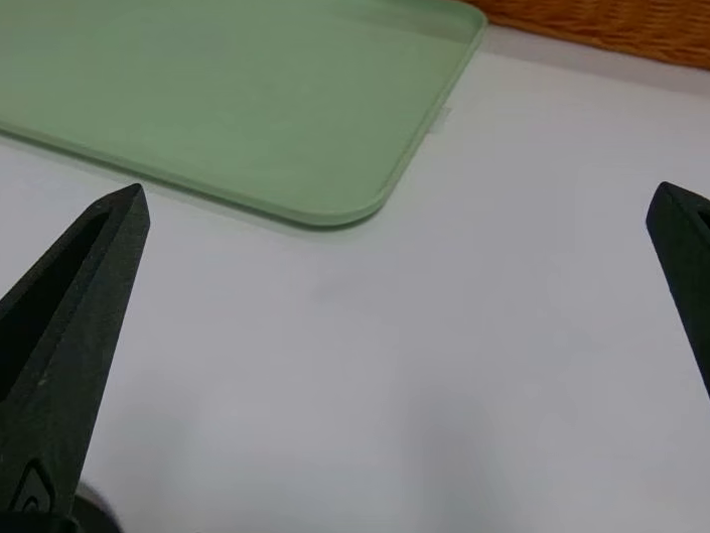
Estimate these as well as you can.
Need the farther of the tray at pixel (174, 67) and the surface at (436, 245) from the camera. tray at pixel (174, 67)
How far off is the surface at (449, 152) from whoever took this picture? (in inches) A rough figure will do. 14
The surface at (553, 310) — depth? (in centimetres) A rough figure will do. 29
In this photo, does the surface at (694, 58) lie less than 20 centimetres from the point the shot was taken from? No
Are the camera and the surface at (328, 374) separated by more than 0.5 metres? No
